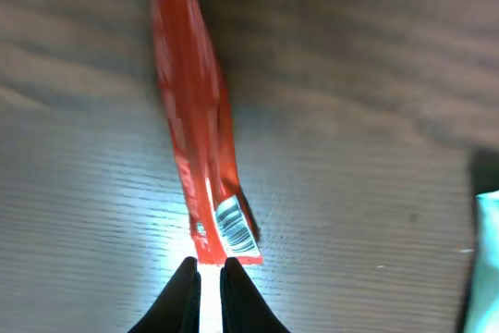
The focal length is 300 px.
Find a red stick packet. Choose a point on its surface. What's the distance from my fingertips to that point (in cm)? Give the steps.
Where the fingertips would meet: at (204, 273), depth ≈ 9.5 cm
Red stick packet: at (189, 74), depth ≈ 11.9 cm
Ahead = object depth - fingertip depth = 11.9 - 9.5 = 2.4 cm
Right of the fingertips ≈ -0.6 cm
Down from the fingertips ≈ -7.1 cm
Distance = √(ahead² + right² + down²) = √(2.4² + (-0.6)² + (-7.1)²) = 7.5 cm
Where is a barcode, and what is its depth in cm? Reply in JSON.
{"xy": [228, 213], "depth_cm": 14.0}
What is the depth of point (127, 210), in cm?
15.1
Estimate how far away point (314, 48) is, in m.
0.127
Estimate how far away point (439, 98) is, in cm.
13.4
